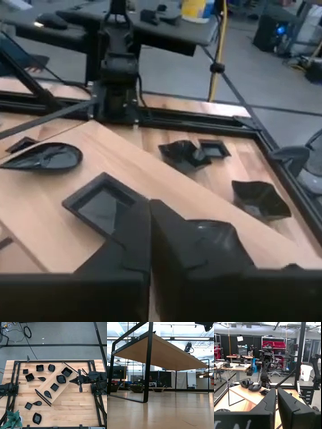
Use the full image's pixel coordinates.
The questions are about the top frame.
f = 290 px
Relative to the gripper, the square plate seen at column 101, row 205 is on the left.
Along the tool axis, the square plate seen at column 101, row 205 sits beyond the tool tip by fifteen centimetres.
